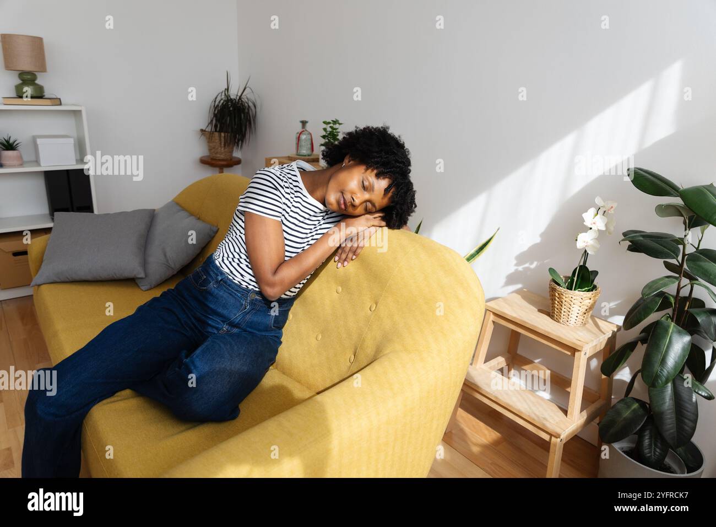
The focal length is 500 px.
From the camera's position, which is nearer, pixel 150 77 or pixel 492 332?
pixel 492 332

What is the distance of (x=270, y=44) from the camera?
351cm

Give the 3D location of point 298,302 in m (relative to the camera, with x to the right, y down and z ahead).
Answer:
(-0.21, 0.13, 1.72)

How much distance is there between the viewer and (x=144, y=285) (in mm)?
2236

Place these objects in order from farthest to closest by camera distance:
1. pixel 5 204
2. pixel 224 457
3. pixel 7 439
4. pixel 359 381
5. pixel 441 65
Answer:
pixel 5 204
pixel 441 65
pixel 7 439
pixel 359 381
pixel 224 457

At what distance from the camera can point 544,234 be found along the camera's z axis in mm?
2016

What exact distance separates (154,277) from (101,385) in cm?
91

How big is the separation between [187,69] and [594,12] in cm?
295

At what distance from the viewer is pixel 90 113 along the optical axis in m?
3.41

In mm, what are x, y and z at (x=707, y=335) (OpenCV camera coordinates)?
(1037, 213, 1474)

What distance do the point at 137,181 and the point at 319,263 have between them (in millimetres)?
2837

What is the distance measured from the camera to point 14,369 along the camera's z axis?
2344 millimetres

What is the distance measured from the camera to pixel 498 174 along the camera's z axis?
2.15m

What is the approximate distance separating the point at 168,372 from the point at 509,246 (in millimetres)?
1469

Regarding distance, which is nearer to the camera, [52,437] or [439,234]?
[52,437]

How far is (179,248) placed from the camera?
88.9 inches

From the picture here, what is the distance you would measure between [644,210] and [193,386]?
5.14 feet

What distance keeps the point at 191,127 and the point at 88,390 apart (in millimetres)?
2924

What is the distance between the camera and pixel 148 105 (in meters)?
3.64

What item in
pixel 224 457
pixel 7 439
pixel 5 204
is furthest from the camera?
pixel 5 204

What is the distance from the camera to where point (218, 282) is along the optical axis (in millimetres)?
1517

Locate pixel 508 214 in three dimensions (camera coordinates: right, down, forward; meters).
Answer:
(0.65, -0.21, 2.14)

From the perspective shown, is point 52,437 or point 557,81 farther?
point 557,81
